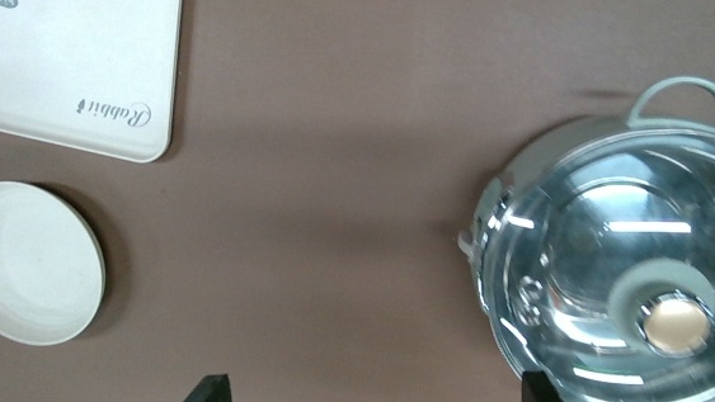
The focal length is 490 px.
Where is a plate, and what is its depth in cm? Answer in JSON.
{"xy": [52, 263], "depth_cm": 58.0}
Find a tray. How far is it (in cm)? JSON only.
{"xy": [89, 0], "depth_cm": 50.4}
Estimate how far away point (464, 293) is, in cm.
51.9
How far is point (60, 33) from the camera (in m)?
0.516
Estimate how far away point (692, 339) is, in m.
0.311
